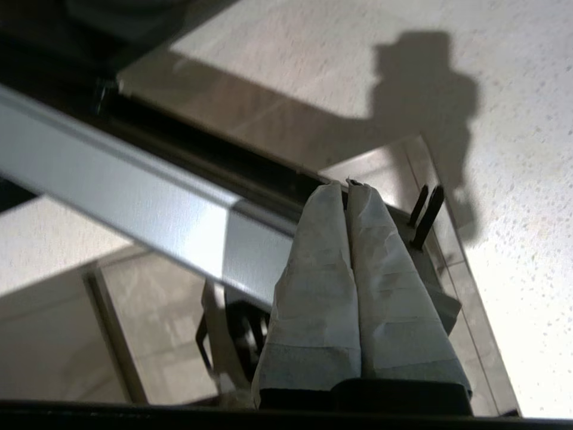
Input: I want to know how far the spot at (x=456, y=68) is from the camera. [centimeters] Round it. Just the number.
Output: 37
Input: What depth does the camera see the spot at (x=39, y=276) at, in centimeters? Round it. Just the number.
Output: 52
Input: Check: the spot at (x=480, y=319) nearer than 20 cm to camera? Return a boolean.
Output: false
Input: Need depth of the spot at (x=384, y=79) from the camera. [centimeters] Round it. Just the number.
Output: 39
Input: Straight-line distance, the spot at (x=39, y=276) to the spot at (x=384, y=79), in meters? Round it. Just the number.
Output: 0.50
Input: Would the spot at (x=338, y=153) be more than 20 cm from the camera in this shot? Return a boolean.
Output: true
